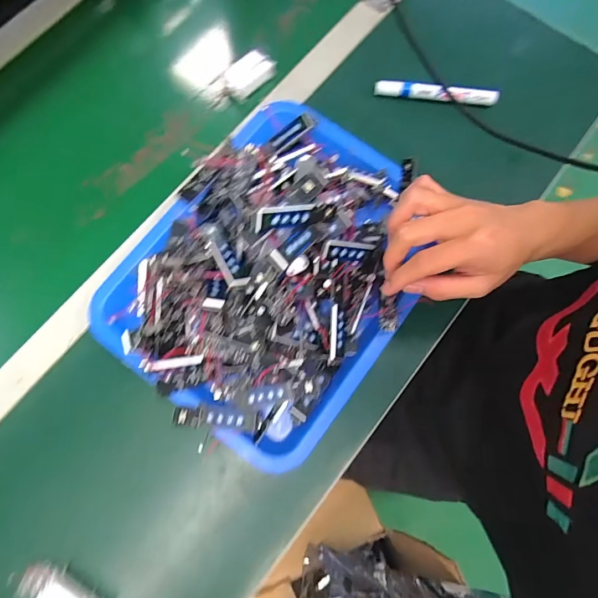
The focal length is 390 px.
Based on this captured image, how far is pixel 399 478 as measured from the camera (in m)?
0.544

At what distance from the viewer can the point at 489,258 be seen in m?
0.287

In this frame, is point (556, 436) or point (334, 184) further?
point (334, 184)

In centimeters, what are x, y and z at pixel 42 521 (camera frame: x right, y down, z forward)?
(-30.1, 26.1, 45.3)

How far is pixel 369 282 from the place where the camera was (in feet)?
1.230

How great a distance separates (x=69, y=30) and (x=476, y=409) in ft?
2.615

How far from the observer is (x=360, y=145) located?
42.6 cm

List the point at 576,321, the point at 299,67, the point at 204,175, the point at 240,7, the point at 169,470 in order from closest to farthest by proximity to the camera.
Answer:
the point at 576,321
the point at 204,175
the point at 299,67
the point at 169,470
the point at 240,7

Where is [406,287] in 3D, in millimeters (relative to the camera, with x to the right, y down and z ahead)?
(88, -10, 315)

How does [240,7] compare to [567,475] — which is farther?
[240,7]

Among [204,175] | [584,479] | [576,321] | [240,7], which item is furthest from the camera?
[240,7]

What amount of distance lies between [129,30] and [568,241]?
2.434ft

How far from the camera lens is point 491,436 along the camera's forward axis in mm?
405

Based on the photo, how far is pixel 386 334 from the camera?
1.248 ft

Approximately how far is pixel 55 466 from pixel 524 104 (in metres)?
0.755

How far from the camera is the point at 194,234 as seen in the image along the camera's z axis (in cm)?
40.7

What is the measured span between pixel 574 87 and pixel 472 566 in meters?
0.893

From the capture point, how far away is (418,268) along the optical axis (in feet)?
0.986

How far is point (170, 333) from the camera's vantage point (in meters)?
0.369

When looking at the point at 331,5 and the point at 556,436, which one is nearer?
the point at 556,436

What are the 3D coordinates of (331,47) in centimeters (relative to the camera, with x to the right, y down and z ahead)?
(4.3, -32.7, 50.4)

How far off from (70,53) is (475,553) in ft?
4.042

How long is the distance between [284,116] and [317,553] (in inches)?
26.17
